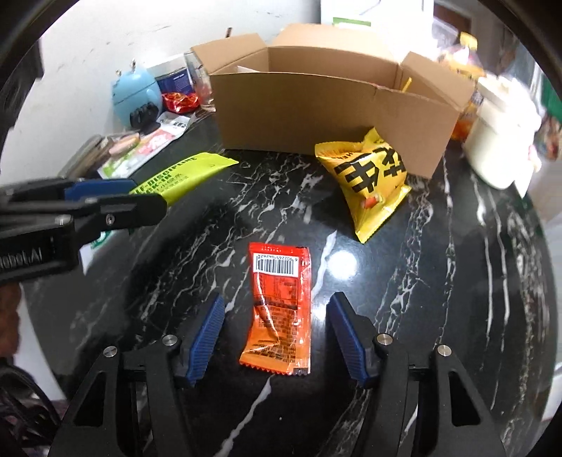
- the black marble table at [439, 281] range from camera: 12.5 cm
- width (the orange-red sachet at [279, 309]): 3.4 cm
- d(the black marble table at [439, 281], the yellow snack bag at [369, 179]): 9.2 cm
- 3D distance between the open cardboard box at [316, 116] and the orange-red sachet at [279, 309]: 15.5 cm
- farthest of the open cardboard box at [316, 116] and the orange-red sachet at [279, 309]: The open cardboard box
